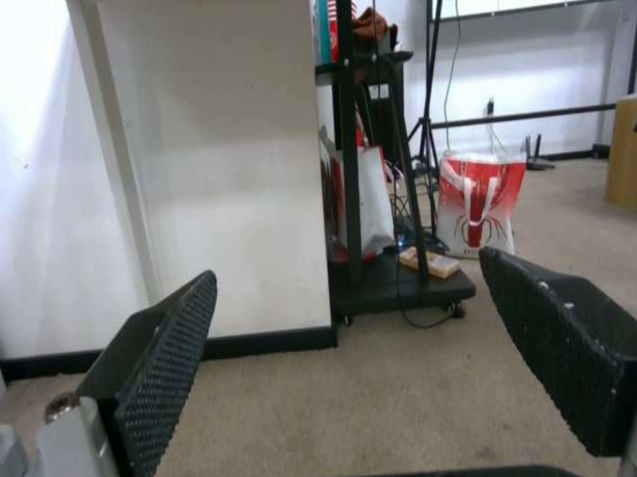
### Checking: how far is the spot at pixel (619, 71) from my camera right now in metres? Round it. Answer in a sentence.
It's roughly 2.7 meters from the lens.

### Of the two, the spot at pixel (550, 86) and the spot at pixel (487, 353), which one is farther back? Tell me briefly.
The spot at pixel (550, 86), I'd say.

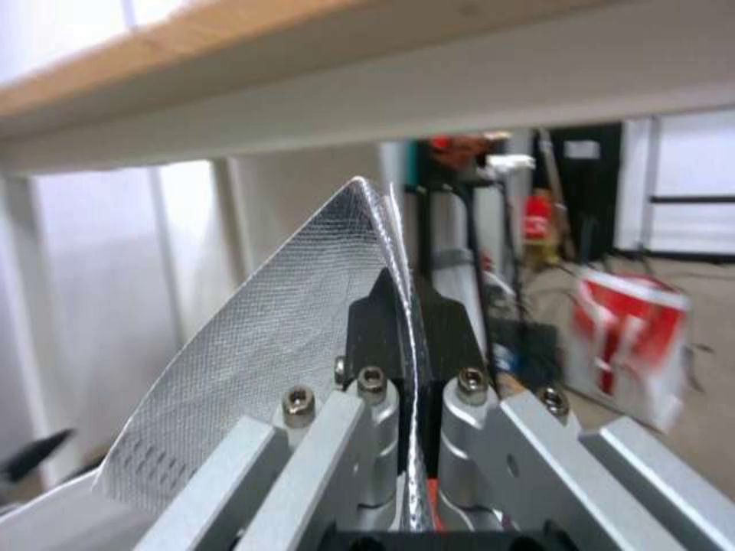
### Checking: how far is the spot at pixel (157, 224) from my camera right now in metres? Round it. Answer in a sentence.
It's roughly 1.3 meters from the lens.

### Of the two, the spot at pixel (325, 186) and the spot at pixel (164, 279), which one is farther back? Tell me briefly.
The spot at pixel (164, 279), I'd say.

